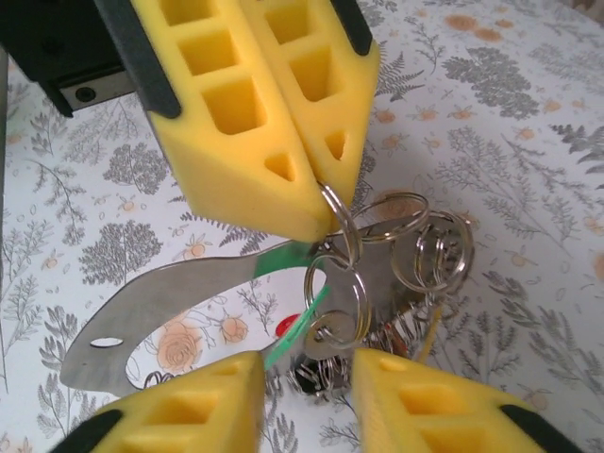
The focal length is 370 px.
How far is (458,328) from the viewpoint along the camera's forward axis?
24.9 cm

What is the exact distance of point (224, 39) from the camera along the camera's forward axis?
7.4 centimetres

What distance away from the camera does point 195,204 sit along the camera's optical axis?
88mm

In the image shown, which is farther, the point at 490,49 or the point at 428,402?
the point at 490,49

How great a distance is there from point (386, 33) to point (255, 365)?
486mm

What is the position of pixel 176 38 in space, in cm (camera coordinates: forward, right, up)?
(7.0, -2.5, 3.6)

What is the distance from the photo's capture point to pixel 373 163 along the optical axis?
13.27 inches

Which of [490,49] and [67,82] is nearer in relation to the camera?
[67,82]

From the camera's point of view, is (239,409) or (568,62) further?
(568,62)

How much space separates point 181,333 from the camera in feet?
0.825

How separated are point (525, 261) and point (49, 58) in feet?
1.001

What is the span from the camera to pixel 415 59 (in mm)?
431

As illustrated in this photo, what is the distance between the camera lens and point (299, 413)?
222mm

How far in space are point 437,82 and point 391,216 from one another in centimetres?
19.7

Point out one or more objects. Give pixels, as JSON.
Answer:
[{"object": "flat curved steel tag", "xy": [160, 302]}]

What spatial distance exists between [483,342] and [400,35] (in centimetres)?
38.5

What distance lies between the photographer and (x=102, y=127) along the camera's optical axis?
0.374m

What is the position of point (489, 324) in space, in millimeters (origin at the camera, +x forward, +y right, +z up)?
(251, 126, -67)
